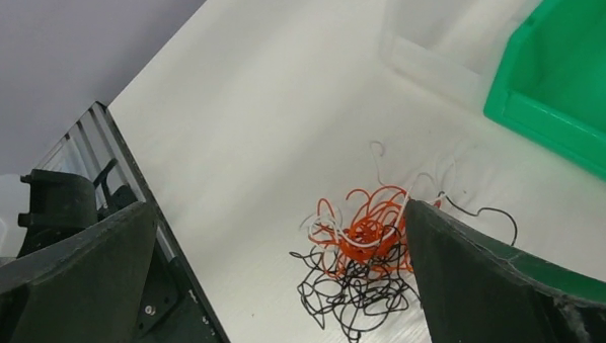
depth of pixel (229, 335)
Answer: Its depth is about 417 mm.
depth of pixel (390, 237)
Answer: Its depth is about 357 mm.
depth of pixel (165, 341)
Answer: Its depth is about 443 mm.
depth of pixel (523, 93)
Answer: Its depth is about 355 mm.
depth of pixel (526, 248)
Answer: Its depth is about 331 mm.
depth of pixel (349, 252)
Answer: Its depth is about 357 mm.
